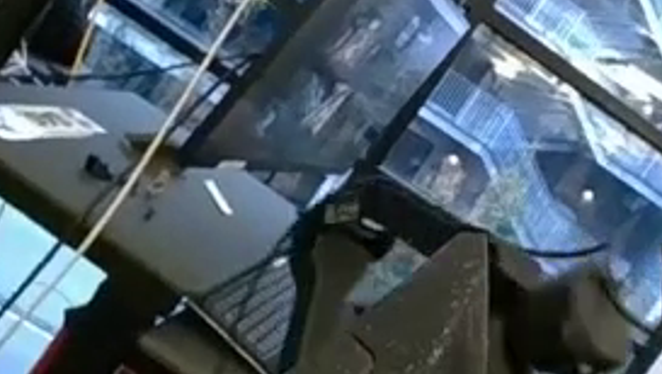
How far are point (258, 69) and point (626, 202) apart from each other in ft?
9.536

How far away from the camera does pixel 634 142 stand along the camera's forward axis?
3369 mm

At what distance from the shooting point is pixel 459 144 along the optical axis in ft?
11.370

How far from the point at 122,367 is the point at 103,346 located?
0.037m

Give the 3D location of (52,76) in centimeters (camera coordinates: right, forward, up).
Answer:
(-72.1, 225.9, 30.0)

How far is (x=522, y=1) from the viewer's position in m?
3.312

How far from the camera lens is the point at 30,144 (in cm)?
111.1

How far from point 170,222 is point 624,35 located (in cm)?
270.2

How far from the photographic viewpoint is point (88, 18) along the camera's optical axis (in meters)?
2.447

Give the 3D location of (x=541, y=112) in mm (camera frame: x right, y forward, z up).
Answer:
(939, 3395, 328)

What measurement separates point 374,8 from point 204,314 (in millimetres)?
444

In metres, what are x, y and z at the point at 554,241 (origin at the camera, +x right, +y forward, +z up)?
(1.017, 3.495, -0.253)

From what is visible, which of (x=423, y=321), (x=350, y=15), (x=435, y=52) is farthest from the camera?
(x=435, y=52)

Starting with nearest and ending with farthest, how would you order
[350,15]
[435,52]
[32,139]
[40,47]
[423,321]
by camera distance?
1. [423,321]
2. [350,15]
3. [32,139]
4. [435,52]
5. [40,47]

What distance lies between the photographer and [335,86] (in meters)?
1.103

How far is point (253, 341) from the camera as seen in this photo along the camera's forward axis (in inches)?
43.20

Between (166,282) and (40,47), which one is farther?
(40,47)

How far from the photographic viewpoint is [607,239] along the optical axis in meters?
3.466

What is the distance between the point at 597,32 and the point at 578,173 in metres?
0.641

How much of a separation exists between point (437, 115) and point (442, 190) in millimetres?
338

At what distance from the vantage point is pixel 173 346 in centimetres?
105.6

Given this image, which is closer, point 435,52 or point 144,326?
point 144,326

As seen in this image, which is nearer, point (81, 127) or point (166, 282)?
point (166, 282)
